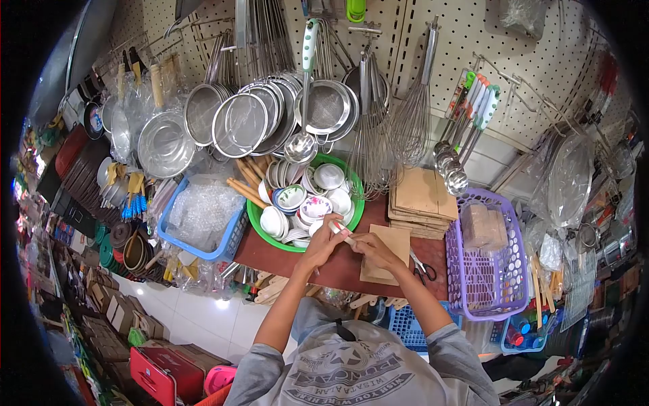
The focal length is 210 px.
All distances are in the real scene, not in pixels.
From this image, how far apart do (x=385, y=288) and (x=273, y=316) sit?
0.368 metres

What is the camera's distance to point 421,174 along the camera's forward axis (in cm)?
60.4

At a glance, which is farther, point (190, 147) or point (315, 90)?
point (190, 147)

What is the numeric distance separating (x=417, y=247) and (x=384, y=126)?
41.8cm

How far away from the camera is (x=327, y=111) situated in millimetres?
353

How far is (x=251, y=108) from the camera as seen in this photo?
34.6cm

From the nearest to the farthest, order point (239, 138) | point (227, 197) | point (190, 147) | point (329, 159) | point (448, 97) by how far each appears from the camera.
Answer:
point (239, 138) → point (448, 97) → point (190, 147) → point (227, 197) → point (329, 159)

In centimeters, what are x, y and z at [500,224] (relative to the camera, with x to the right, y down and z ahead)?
(63.3, 7.5, 59.4)

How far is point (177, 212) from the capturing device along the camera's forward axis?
0.538 meters

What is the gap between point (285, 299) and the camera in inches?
15.80

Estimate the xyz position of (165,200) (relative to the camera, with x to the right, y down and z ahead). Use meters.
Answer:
(-0.629, -0.017, 0.596)

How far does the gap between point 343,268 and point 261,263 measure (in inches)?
10.53

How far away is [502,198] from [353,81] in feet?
2.349

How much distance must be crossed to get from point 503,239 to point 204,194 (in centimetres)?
103.3

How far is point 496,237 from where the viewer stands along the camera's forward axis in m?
0.561

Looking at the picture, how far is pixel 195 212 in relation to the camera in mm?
542

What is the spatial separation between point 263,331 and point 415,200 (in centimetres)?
51.1

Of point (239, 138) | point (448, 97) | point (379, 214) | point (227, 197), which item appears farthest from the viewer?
point (379, 214)

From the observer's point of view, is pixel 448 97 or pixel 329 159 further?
pixel 329 159

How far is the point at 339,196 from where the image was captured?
610mm

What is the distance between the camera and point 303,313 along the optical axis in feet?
2.382

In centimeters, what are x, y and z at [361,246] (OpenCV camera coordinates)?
(5.9, 8.8, 42.6)

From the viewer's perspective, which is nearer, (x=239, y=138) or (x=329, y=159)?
(x=239, y=138)
